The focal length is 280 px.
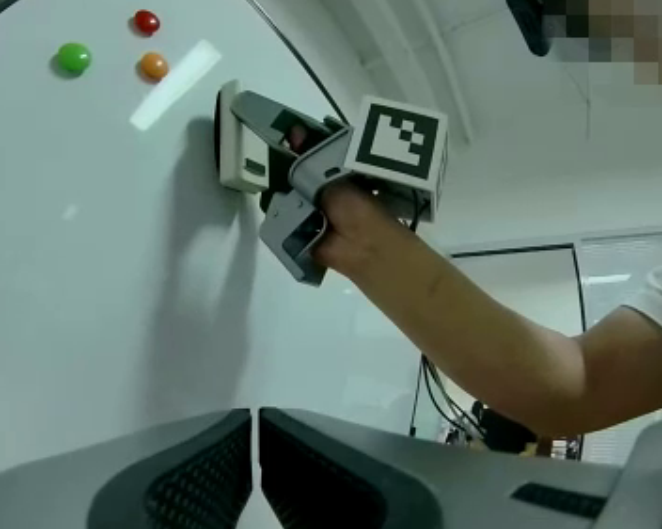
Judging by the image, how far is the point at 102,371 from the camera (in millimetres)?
160

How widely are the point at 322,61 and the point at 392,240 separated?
1755mm

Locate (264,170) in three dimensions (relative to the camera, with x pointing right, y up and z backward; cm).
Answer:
(-6.5, 9.6, -27.5)

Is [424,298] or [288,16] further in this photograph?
[288,16]

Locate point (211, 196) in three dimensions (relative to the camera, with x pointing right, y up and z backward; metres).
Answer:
(-0.120, 0.072, -0.270)

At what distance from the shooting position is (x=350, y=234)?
22.6 cm

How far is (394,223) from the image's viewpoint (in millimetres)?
223

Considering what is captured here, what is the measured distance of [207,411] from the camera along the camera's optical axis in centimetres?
24.1

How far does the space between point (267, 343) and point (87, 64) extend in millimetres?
342

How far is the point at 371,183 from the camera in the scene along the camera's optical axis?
22.7 cm

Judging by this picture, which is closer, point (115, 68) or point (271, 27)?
point (115, 68)

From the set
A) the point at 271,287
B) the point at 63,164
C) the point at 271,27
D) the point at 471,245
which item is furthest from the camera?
the point at 471,245

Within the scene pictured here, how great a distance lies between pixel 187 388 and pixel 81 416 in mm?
97

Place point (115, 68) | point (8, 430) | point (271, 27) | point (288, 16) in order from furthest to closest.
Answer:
1. point (288, 16)
2. point (271, 27)
3. point (115, 68)
4. point (8, 430)

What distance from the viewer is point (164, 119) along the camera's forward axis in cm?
22.6

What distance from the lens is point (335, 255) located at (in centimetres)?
23.7

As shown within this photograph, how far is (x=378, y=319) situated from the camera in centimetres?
63.7

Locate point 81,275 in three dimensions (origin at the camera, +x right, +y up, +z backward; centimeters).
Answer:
(-17.8, -0.7, -15.5)

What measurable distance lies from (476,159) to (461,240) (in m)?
0.833

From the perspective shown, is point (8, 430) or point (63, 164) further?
point (63, 164)

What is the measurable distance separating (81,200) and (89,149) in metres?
0.045

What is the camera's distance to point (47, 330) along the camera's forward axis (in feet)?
0.424

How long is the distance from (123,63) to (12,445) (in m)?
0.335
